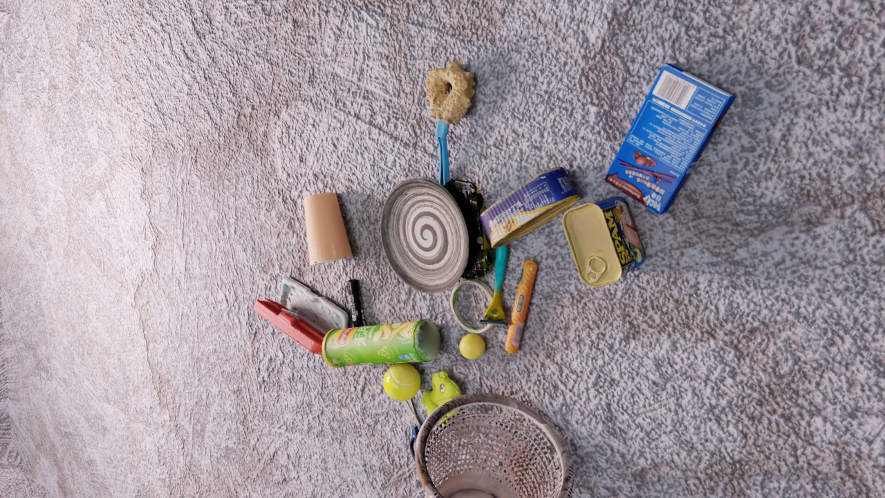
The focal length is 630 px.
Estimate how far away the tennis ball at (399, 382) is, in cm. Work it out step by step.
Edges: (382, 382), (420, 382)
Real span: about 6.6 cm
Span in the image = 420 - 382 = 38 px
Depth = focal length * real span / span in the image = 630 * 6.6 / 38 = 109.4 cm
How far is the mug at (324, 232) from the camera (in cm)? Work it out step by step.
Edges: (318, 194), (331, 260)
Real span: about 12.3 cm
Span in the image = sqrt((331 - 318)^2 + (260 - 194)^2) = 67 px
Depth = focal length * real span / span in the image = 630 * 12.3 / 67 = 115.7 cm
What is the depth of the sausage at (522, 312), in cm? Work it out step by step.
Edges: (531, 258), (509, 354)
Real span: about 14.5 cm
Span in the image = sqrt((531 - 509)^2 + (354 - 258)^2) = 98 px
Depth = focal length * real span / span in the image = 630 * 14.5 / 98 = 93.2 cm
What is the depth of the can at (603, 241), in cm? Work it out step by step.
Edges: (587, 203), (614, 282)
Real span: about 10.5 cm
Span in the image = sqrt((614 - 587)^2 + (282 - 203)^2) = 83 px
Depth = focal length * real span / span in the image = 630 * 10.5 / 83 = 79.7 cm
